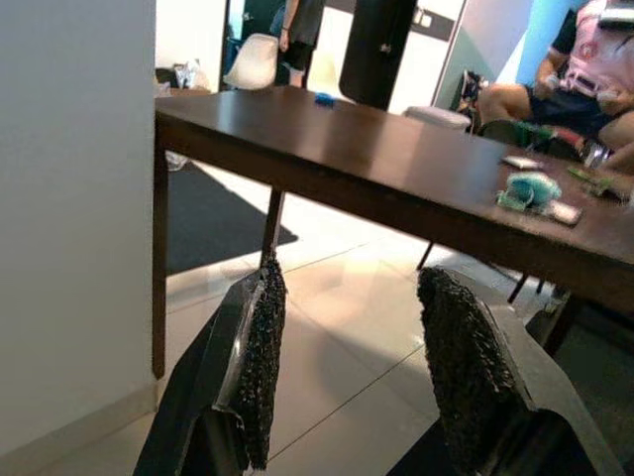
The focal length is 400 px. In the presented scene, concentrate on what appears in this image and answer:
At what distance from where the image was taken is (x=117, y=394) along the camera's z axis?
0.843 m

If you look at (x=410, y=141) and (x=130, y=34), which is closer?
(x=130, y=34)

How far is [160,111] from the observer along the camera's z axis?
2.207 ft

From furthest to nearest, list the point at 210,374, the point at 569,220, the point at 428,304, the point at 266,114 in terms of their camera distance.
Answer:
the point at 266,114, the point at 569,220, the point at 428,304, the point at 210,374

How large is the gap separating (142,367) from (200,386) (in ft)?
2.991

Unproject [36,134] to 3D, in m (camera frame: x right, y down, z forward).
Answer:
(-0.387, -0.136, 0.554)

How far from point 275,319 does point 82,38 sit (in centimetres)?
62.5

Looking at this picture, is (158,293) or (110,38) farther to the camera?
(158,293)

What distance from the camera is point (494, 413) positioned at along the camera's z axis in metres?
0.071

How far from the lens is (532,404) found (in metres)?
0.065

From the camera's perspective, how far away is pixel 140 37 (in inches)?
23.93

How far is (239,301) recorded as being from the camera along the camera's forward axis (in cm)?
8.7

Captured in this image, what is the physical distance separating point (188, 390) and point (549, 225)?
58.5 centimetres

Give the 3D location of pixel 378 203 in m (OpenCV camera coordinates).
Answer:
(0.088, -0.041, 0.574)

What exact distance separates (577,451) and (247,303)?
6.3 centimetres

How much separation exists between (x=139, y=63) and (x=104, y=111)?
0.092 metres

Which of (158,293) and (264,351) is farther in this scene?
(158,293)

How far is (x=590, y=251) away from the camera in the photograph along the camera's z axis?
19.40 inches

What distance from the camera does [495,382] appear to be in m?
0.071

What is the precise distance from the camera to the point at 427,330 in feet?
0.332

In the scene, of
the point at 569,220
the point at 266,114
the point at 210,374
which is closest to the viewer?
the point at 210,374

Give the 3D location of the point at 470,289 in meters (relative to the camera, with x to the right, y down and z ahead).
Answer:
(0.034, 0.013, 0.090)

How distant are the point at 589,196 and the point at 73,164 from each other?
0.870 m
